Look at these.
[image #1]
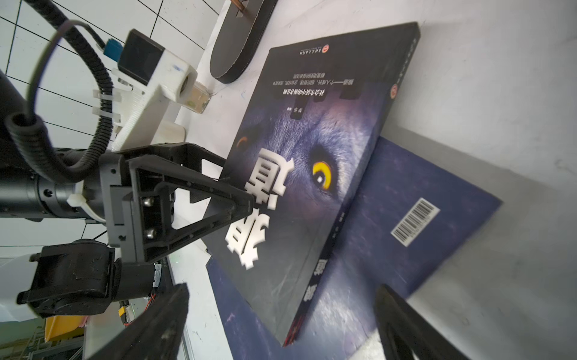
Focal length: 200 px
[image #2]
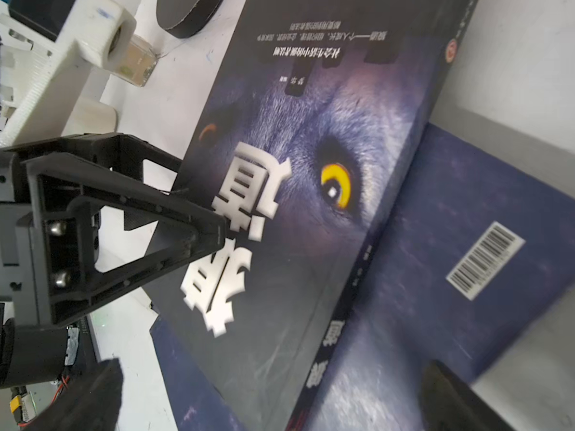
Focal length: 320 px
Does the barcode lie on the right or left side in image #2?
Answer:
Right
